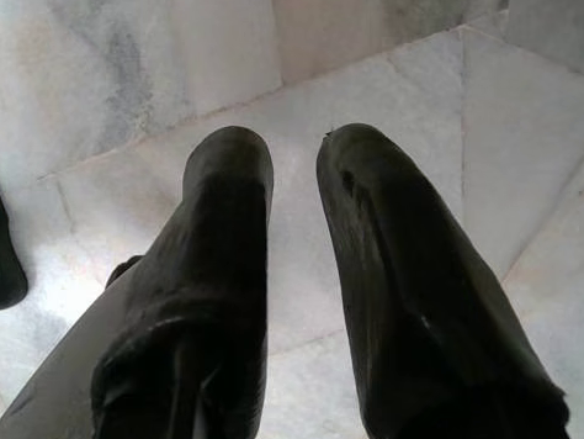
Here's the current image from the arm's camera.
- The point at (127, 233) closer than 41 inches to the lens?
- Yes.
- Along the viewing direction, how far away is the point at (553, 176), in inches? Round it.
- 26 inches.
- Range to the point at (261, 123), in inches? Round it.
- 24 inches.
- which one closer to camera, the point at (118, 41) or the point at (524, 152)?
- The point at (118, 41).
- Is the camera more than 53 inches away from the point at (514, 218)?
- No.
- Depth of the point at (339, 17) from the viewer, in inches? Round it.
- 23 inches.
